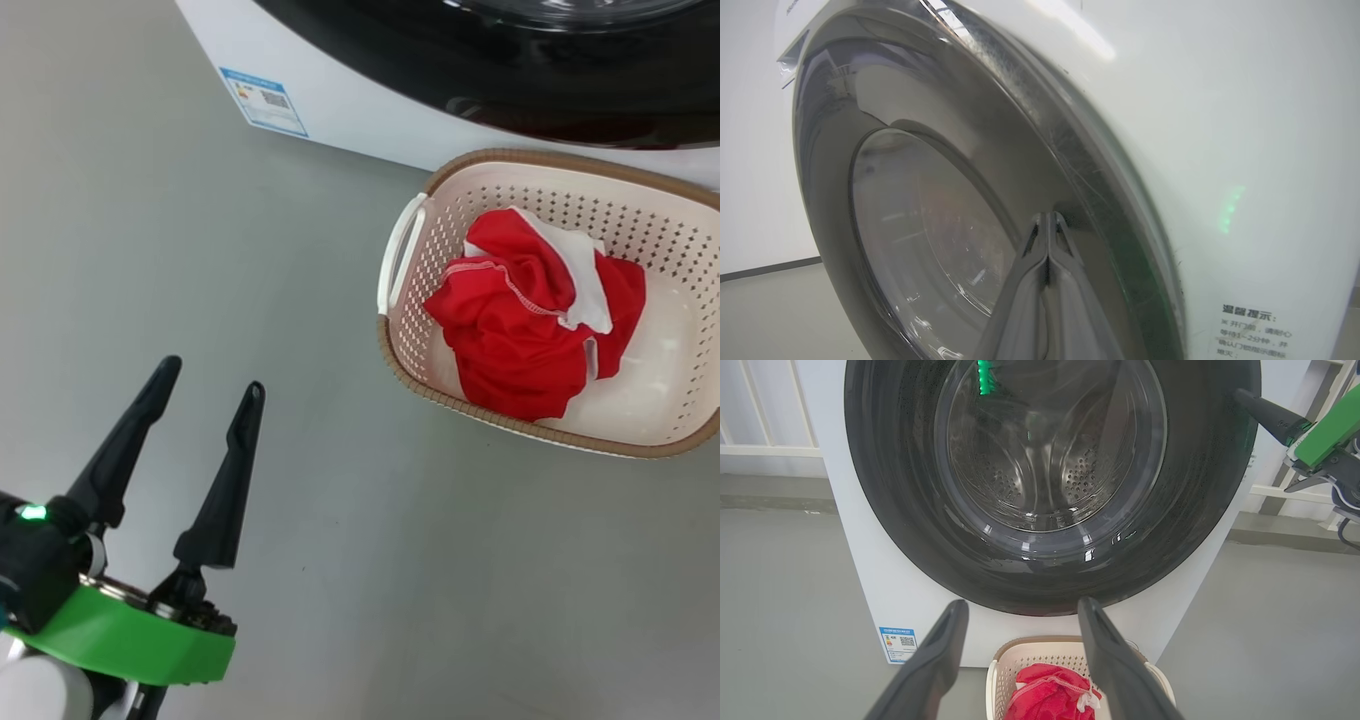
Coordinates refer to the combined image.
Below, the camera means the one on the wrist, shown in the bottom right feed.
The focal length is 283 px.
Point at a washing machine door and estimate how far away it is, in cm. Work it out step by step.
Position in the image: (895, 504)
Edges: (863, 488), (1236, 488)
Size in the image = 1236 − 863 = 373 px
True size ≈ 46.0 cm
Distance = focal length × true size ÷ size in the image = 283 × 46.0 ÷ 373 = 34.9 cm
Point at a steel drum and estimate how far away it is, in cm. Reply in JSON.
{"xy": [1050, 469], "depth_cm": 40.3}
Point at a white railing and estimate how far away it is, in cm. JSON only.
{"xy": [728, 450], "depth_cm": 106.1}
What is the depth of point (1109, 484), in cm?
40.2
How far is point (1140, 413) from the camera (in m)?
0.336
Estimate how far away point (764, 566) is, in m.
0.882
